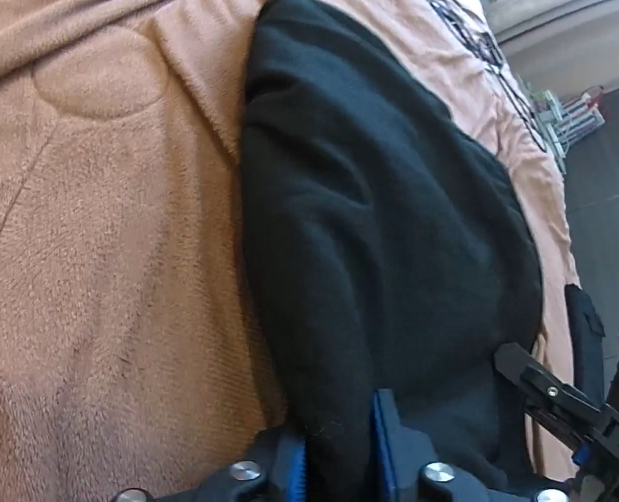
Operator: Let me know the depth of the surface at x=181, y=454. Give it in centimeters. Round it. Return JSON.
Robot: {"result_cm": 9}
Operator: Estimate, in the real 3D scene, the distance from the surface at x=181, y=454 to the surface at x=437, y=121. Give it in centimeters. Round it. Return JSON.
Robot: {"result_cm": 18}
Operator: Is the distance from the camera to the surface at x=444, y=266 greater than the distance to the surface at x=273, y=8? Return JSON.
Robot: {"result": false}
